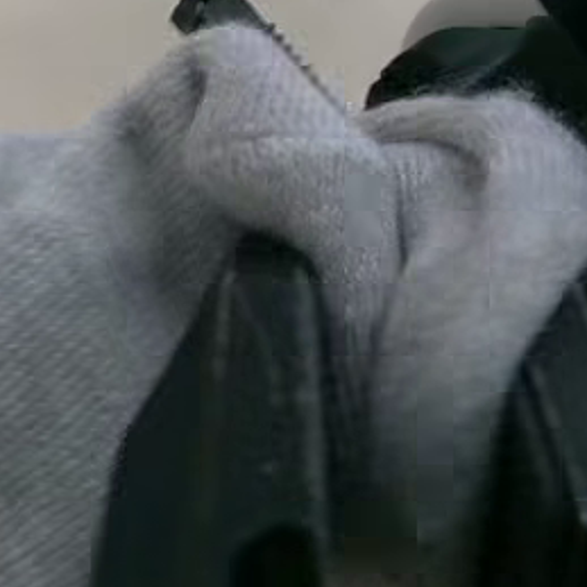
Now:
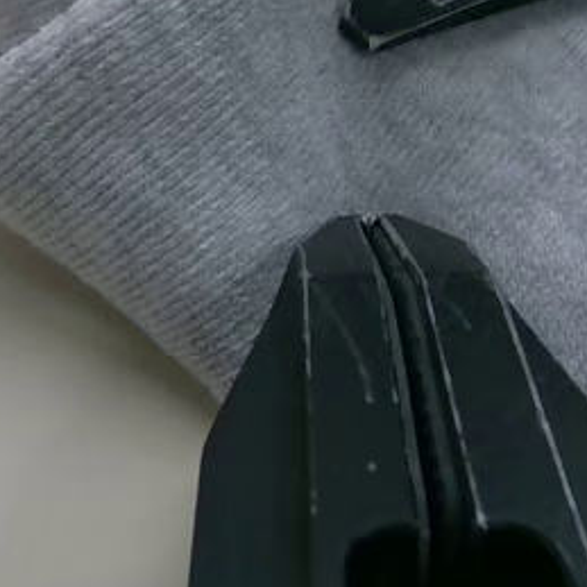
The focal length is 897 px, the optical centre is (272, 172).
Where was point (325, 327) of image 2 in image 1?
on the gripper
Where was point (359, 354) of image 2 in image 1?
on the gripper
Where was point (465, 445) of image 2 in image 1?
on the gripper
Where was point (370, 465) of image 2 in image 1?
on the gripper
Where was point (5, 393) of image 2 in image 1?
out of view
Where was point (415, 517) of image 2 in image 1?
on the gripper
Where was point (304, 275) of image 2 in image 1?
on the gripper
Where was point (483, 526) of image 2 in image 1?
on the gripper
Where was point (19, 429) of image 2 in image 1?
out of view
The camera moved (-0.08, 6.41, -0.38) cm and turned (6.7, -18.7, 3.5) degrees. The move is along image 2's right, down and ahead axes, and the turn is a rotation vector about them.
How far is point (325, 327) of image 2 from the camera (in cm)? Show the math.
Same point in image 1: it moves with the camera, so can't triangulate
Depth ≈ 7.0 cm
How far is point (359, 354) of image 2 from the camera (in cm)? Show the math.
Same point in image 1: it moves with the camera, so can't triangulate
Depth ≈ 6.7 cm
